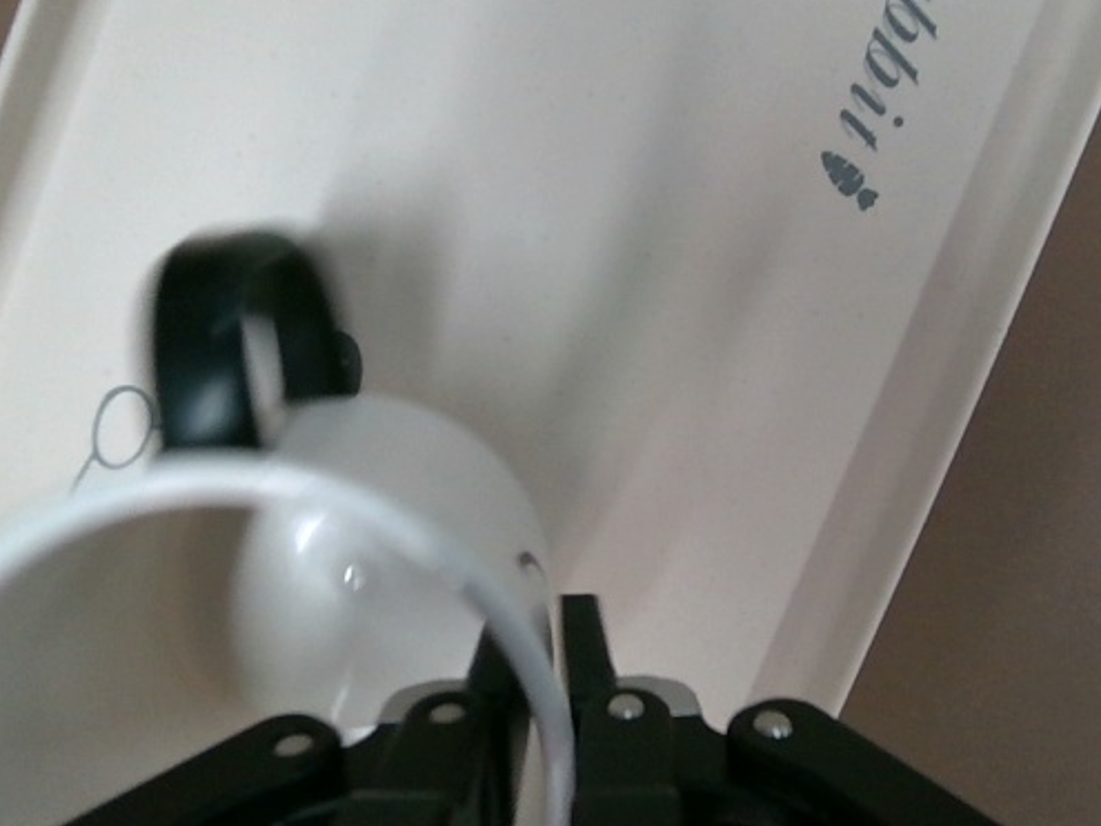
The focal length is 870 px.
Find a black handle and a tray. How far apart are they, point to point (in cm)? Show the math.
Black handle: at (221, 281), depth ≈ 14.3 cm
Tray: at (666, 99), depth ≈ 19.9 cm
Gap in the image plane ≈ 9.0 cm
Depth gap = 19.9 - 14.3 = 5.6 cm
Total distance = sqrt(gap in the image plane^2 + depth gap^2) = sqrt(9.0^2 + 5.6^2) = 10.6 cm
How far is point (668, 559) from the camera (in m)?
0.207
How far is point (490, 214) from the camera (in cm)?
19.7
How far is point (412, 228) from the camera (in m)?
0.195
